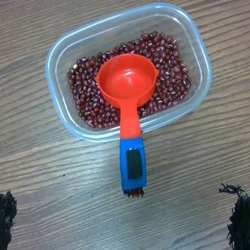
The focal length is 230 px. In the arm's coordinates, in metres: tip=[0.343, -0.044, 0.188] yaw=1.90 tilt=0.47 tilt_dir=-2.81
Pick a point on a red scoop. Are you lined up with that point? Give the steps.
Red scoop: at (128, 79)
Going straight down, the gripper lands at: (126, 168)
Error right in the image ≈ 0.002 m
Error up in the image ≈ 0.095 m
Image right, in the arm's axes = (cos(yaw), sin(yaw)) = (cos(1.90), sin(1.90)) = (-0.323, 0.946)
Image up, in the arm's axes = (-sin(yaw), cos(yaw)) = (-0.946, -0.323)
Move = error right × image right + error up × image up = 0.002 × (-0.323, 0.946) + 0.095 × (-0.946, -0.323) = (-0.091, -0.029) m
New position = tip + move = (0.343, -0.044) + (-0.091, -0.029) = (0.252, -0.073) m
Length of the move = √((-0.091)² + (-0.029)²) = 0.096 m
Lined up (within 0.02 m)? 0.096 ≥ 0.02, so no
